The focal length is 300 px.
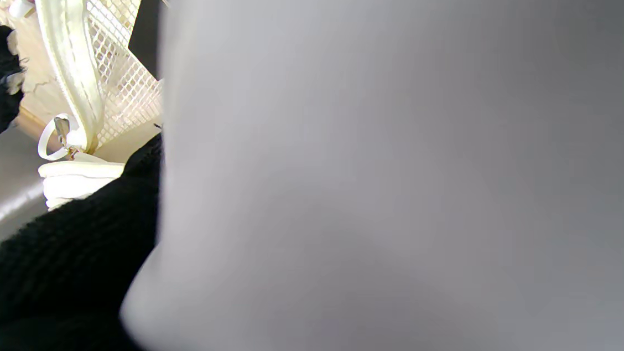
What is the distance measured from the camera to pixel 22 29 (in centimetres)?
36.8

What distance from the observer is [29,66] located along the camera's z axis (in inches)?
17.40

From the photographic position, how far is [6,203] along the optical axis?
17.02 inches

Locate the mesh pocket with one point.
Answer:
[121, 82]

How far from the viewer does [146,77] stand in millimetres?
286

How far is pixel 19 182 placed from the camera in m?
0.460
